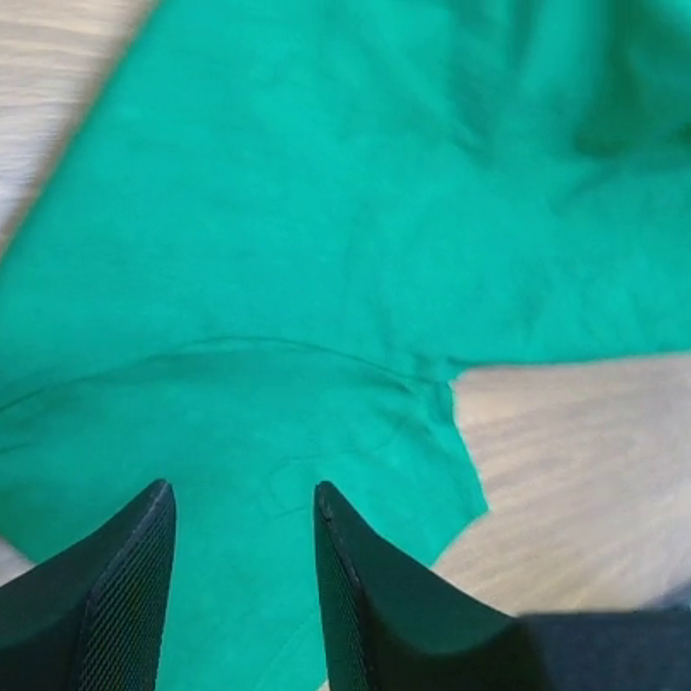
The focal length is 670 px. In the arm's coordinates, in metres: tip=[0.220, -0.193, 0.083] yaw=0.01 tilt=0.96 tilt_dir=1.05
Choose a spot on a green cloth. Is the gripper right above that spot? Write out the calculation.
Green cloth: pixel (323, 205)
Spot straight below the gripper: (116, 459)
Error right in the picture ≈ 0.079 m
Error up in the picture ≈ 0.085 m
Picture right, in the arm's axes = (cos(yaw), sin(yaw)) = (cos(0.01), sin(0.01)) = (1.000, 0.010)
Picture up, in the arm's axes = (-sin(yaw), cos(yaw)) = (-0.010, 1.000)
Move = error right × picture right + error up × picture up = 0.079 × (1.000, 0.010) + 0.085 × (-0.010, 1.000) = (0.078, 0.086) m
New position = tip + move = (0.220, -0.193) + (0.078, 0.086) = (0.298, -0.107) m
Distance to move = √(0.078² + 0.086²) = 0.116 m
Lined up (within 0.02 m)? 0.116 ≥ 0.02, so no
